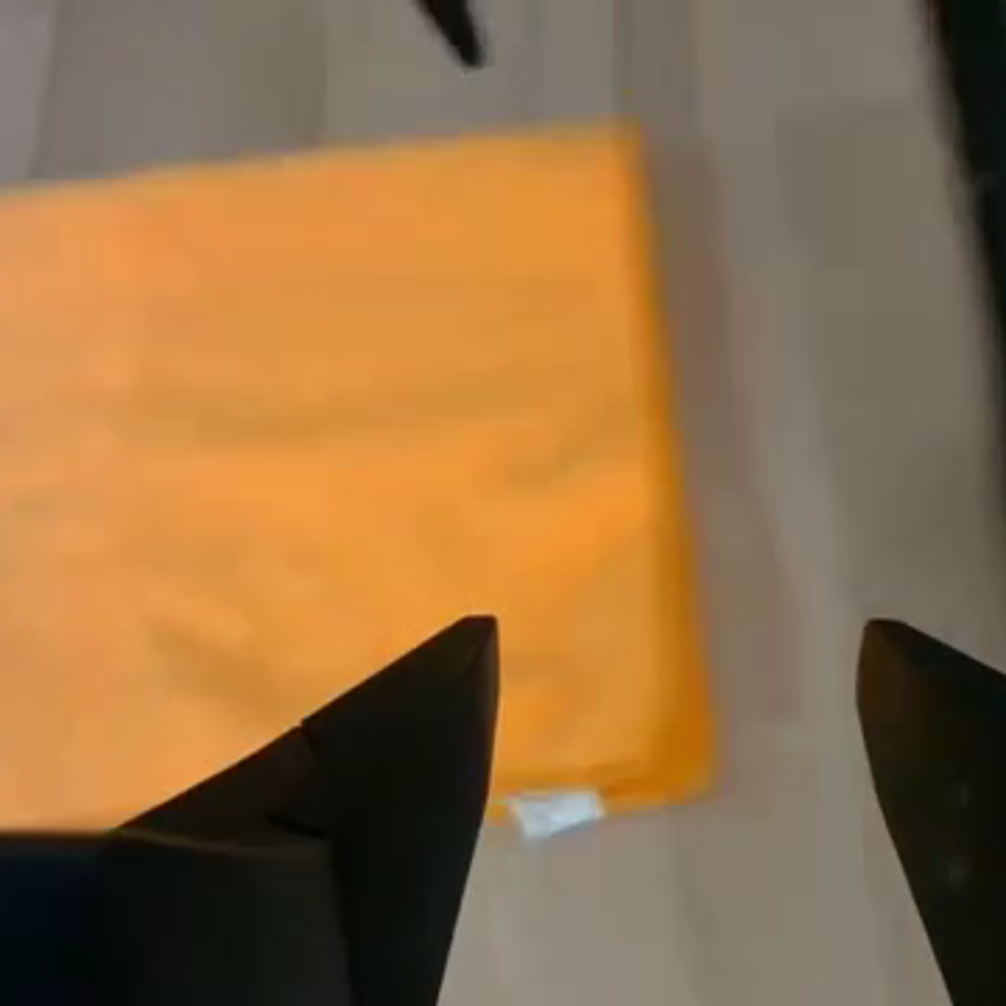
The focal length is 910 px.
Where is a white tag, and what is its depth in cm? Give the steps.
Pixel: (549, 811)
Edge pixels: (514, 819), (602, 802)
Apparent size = √((602 - 514)² + (819 - 802)²) = 90 px
True size ≈ 2.2 cm
Distance from the camera = focal length × true size / apparent size = 910 × 2.2 / 90 = 22.2 cm
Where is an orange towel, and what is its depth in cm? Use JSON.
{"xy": [169, 428], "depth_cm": 26.0}
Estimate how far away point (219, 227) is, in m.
0.276
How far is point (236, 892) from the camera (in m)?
0.048
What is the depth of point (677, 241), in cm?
26.6
